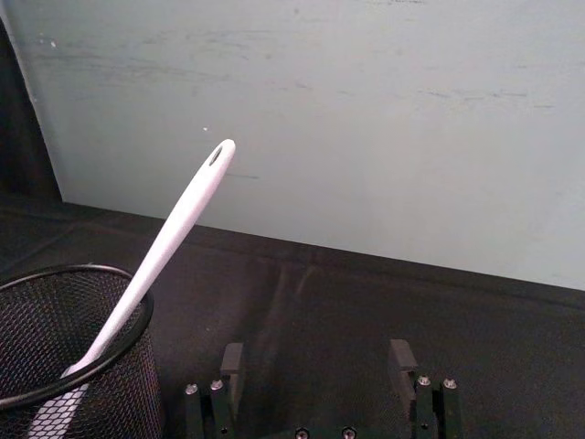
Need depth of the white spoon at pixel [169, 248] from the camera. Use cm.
12.9cm

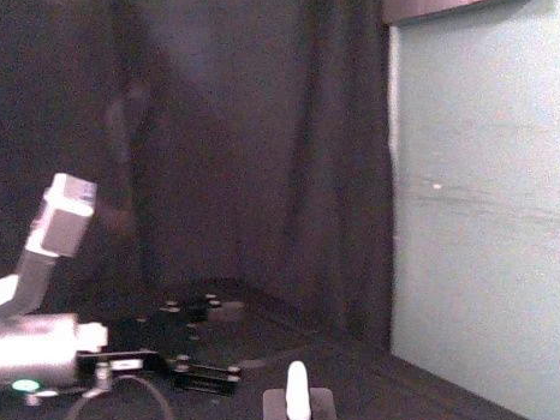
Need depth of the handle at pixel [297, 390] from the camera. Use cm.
14.6cm

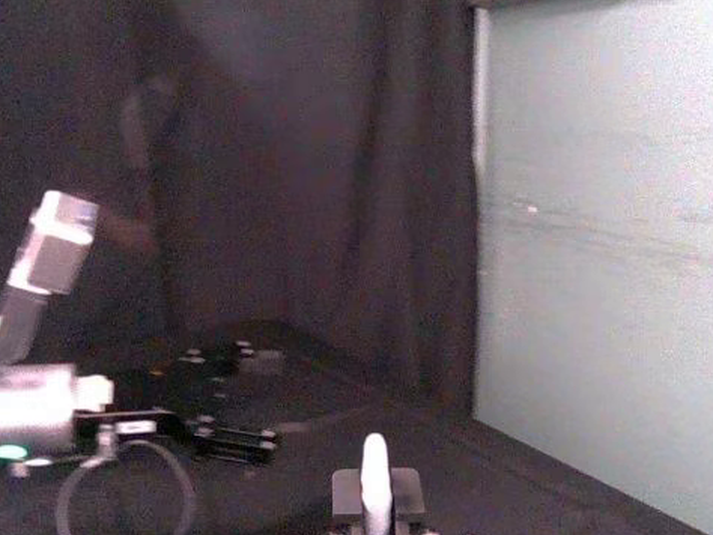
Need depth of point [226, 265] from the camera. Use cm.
89.9cm

